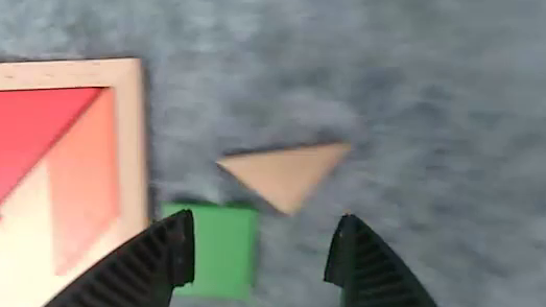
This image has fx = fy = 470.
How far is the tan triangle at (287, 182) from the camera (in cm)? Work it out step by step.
Actual size ≈ 2.5 cm
Edge pixels: (283, 150), (291, 214)
Size in pixels = √((291 − 283)² + (214 − 150)²) = 64 px
Depth = focal length × actual size ÷ size in pixels = 470 × 2.5 ÷ 64 = 18.4 cm
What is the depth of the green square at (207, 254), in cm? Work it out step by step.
Actual size ≈ 3.6 cm
Edge pixels: (206, 295), (210, 204)
Size in pixels = √((210 − 206)² + (295 − 204)²) = 91 px
Depth = focal length × actual size ÷ size in pixels = 470 × 3.6 ÷ 91 = 18.6 cm
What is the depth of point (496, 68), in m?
0.18
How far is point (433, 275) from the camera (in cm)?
18.9
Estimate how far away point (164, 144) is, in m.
0.18
